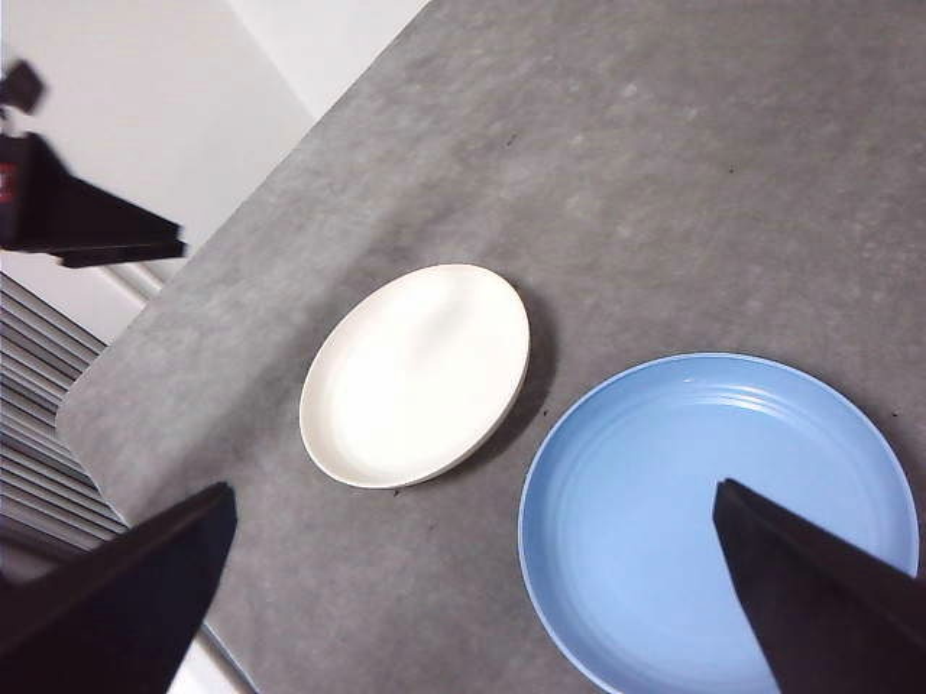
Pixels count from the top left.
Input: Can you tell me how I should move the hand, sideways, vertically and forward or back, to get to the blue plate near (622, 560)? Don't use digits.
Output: Eighty-two millimetres right / one hundred seventy-two millimetres down / one hundred ninety-two millimetres forward
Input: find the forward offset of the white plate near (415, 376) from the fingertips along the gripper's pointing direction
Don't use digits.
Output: Three hundred seventy millimetres
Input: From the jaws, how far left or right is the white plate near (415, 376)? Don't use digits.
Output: Forty-seven millimetres left
